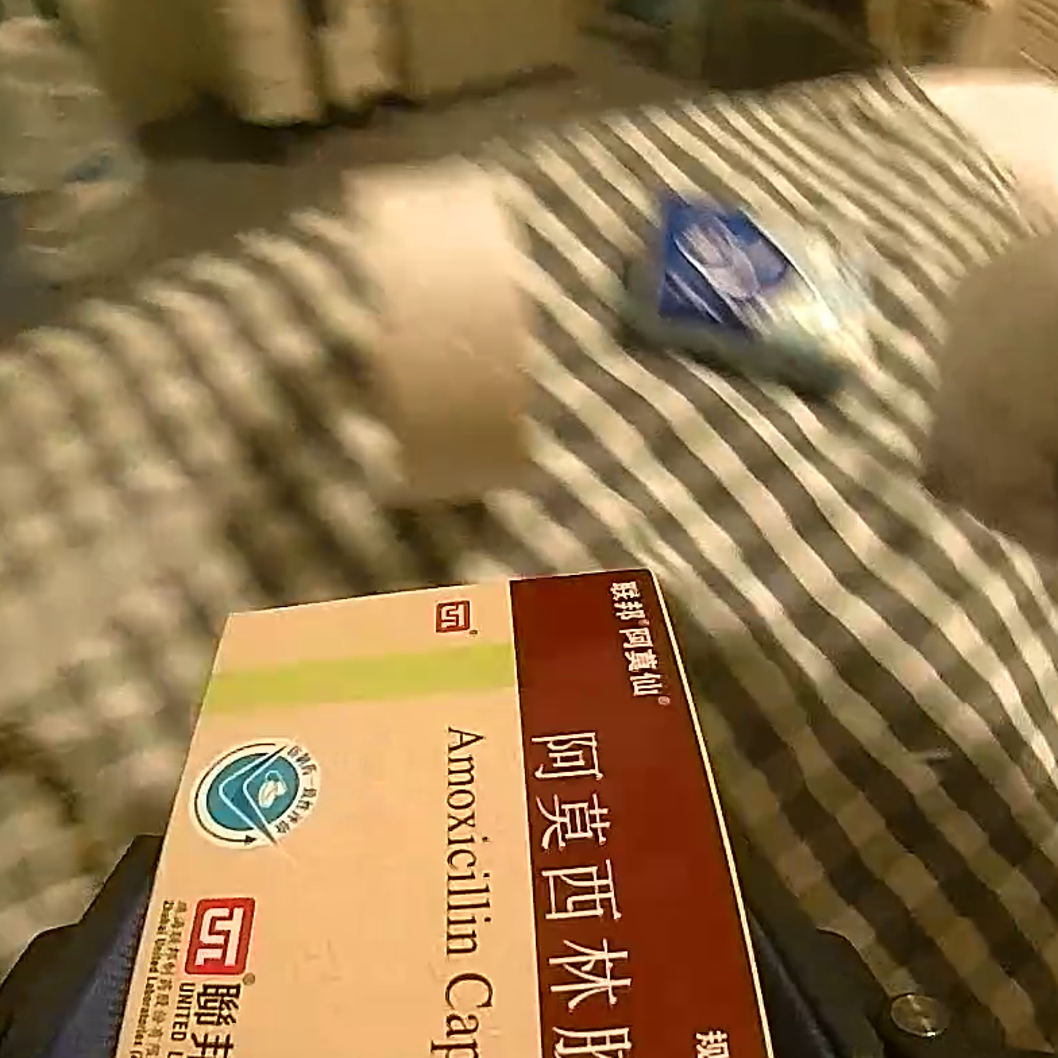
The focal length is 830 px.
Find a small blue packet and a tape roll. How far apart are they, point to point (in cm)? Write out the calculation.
Small blue packet: pixel (759, 292), depth ≈ 20.7 cm
Tape roll: pixel (437, 236), depth ≈ 14.6 cm
Difference across the image ≈ 9.2 cm
Depth difference = 20.7 - 14.6 = 6.1 cm
Straight-line distance = √(difference across the image² + depth difference²) = √(9.2² + 6.1²) = 11.0 cm
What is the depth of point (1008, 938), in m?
0.14
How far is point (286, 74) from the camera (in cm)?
113.8
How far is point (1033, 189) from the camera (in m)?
0.26
